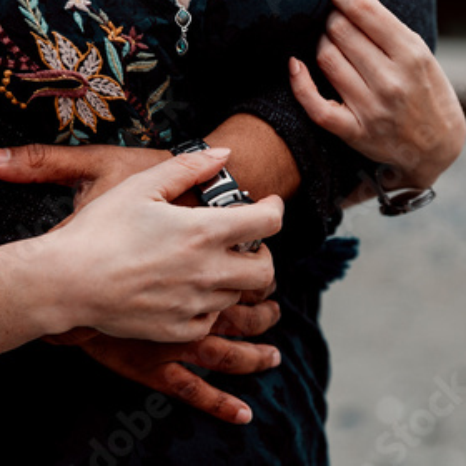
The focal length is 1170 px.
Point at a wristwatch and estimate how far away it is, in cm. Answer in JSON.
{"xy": [220, 190], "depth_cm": 63.7}
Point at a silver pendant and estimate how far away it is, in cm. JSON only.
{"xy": [178, 15], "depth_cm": 64.3}
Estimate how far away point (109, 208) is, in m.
0.595
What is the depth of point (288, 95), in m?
0.687
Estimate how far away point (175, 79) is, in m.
0.659
